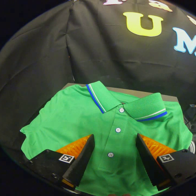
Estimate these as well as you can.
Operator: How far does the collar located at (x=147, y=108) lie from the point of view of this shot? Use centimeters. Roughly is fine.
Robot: About 14 centimeters
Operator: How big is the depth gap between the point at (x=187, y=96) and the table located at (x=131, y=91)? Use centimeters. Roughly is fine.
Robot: About 31 centimeters
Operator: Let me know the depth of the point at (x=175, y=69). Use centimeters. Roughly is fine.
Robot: About 49 centimeters
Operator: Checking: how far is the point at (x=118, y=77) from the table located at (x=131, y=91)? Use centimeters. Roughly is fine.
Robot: About 55 centimeters
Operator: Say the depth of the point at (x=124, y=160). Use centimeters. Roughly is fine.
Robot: About 10 centimeters
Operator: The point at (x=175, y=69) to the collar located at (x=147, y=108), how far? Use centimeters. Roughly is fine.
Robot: About 71 centimeters
